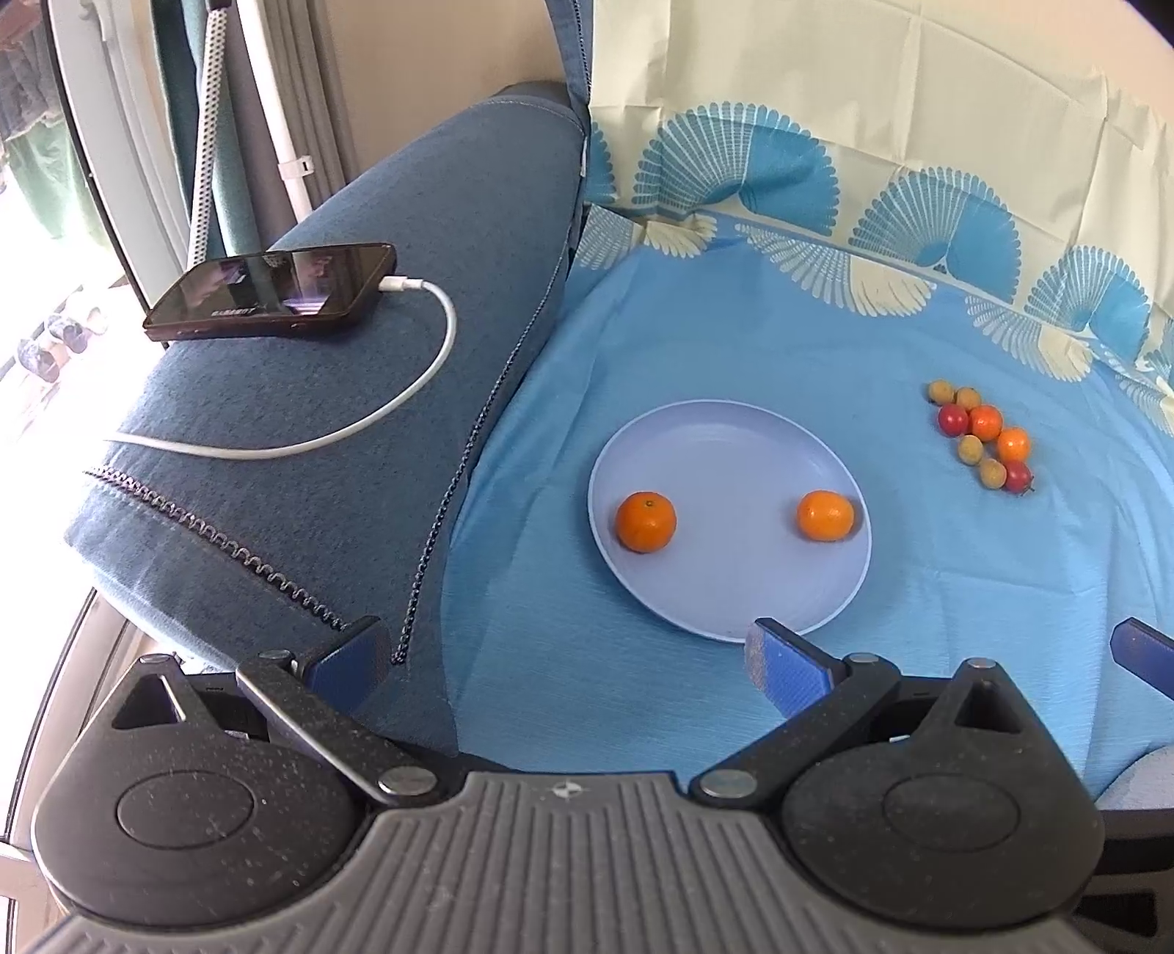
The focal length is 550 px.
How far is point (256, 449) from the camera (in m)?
0.209
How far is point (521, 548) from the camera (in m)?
0.348
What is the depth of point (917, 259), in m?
0.555
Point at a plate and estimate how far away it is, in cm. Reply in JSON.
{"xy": [735, 468], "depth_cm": 38.3}
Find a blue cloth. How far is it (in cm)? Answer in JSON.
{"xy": [564, 677], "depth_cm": 29.7}
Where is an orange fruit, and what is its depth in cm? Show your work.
Pixel: (646, 518)
Edge pixels: (615, 522), (676, 522)
Span in pixels = 676 - 615 = 61 px
Actual span ≈ 3.8 cm
Distance from the camera = focal length · actual span / span in pixels = 550 · 3.8 / 61 = 34.3 cm
